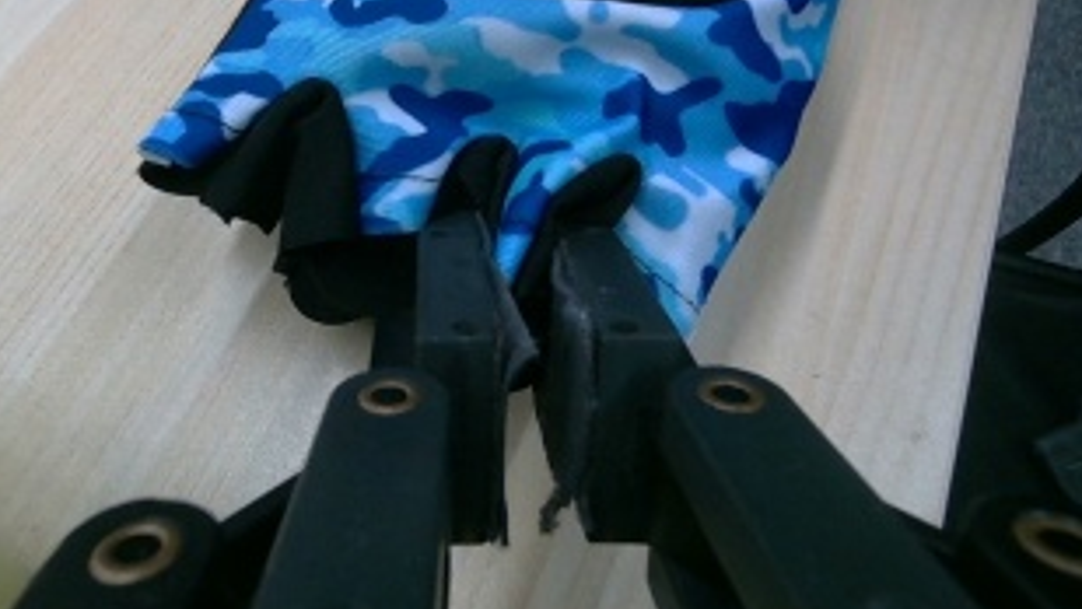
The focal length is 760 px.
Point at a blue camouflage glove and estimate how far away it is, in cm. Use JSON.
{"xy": [541, 5], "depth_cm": 10.9}
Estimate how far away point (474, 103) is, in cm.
10.6
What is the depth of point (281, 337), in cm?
13.0
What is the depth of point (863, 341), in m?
0.122
